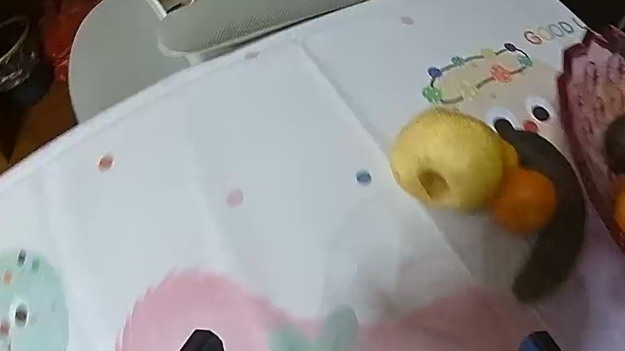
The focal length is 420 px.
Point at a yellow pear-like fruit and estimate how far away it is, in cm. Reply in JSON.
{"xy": [445, 157], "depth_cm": 23.9}
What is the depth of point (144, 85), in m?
0.55
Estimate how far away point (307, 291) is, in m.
0.26
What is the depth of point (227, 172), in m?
0.29
